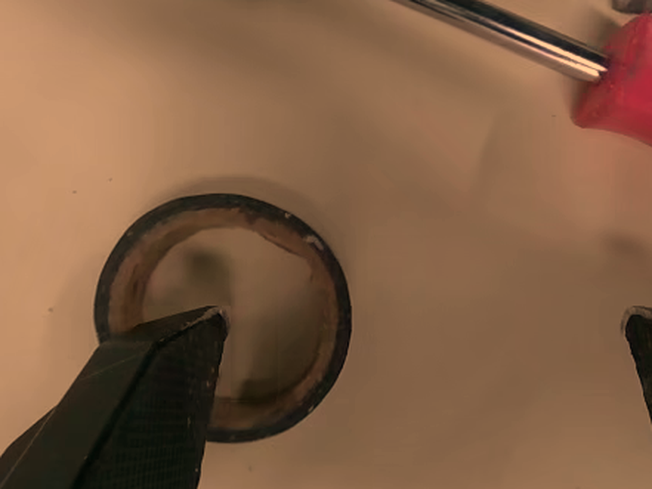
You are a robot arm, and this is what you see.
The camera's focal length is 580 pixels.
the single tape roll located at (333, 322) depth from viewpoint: 10.1 centimetres
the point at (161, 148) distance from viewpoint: 10.8 centimetres
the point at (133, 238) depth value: 10.3 centimetres
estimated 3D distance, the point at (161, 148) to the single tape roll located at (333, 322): 4.4 centimetres
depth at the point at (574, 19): 10.7 centimetres
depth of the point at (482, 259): 10.6 centimetres
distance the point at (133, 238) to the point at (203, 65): 3.4 centimetres
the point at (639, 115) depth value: 9.9 centimetres
